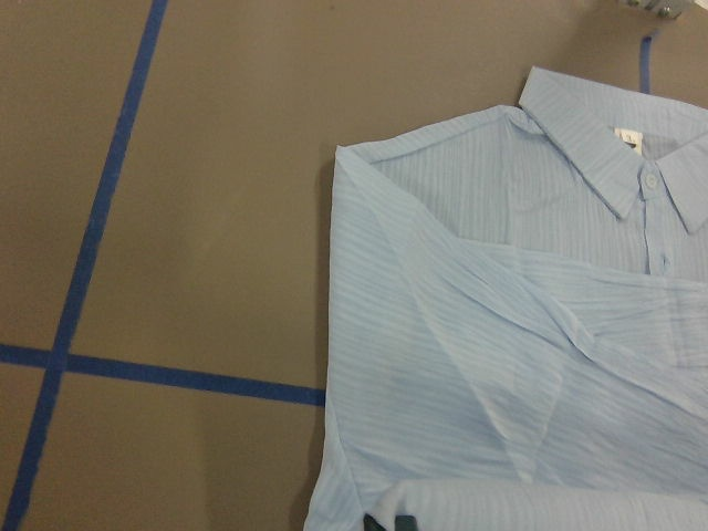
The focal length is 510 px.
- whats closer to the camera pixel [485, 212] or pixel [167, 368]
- pixel [167, 368]
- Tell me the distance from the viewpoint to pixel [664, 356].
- roughly 0.374 meters
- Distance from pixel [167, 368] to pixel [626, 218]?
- roughly 0.352 meters
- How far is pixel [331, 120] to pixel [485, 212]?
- roughly 0.130 meters
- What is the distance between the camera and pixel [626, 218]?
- roughly 0.403 meters
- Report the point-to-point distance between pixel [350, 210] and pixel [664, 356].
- roughly 0.253 meters
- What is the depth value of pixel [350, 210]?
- roughly 0.349 meters
